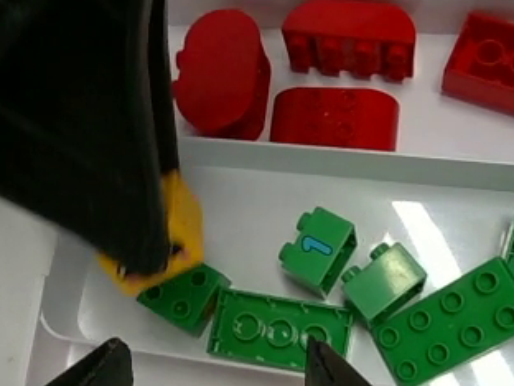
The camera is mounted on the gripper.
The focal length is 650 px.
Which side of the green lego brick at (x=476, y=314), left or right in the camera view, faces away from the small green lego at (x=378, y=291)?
right
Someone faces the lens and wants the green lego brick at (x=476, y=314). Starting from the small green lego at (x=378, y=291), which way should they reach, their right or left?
left
